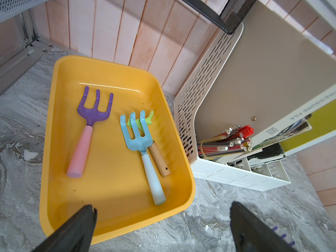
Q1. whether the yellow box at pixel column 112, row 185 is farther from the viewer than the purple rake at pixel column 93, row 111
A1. no

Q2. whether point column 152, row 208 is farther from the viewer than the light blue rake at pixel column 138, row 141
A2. no

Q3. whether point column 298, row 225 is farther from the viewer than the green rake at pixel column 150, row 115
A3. yes

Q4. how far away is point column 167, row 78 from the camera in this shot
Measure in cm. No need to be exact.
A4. around 52 centimetres

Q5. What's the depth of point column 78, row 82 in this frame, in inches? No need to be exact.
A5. around 14 inches

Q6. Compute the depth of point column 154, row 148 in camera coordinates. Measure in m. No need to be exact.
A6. around 0.34 metres

